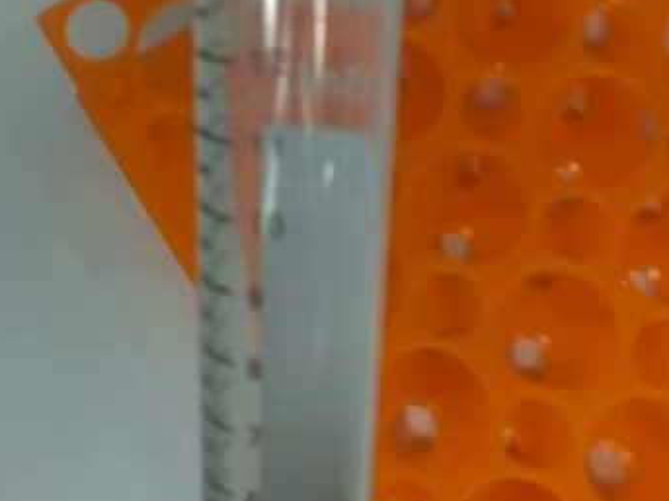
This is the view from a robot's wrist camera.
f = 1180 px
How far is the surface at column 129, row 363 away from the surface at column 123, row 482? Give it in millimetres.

Approximately 28 mm.

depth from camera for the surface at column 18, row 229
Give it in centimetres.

Approximately 28.0 cm.

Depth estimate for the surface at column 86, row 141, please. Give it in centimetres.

Approximately 28.4 cm.

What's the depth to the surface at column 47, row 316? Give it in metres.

Approximately 0.276 m.

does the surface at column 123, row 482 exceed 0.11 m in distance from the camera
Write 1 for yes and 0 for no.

1

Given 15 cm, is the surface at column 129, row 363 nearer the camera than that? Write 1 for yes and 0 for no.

0

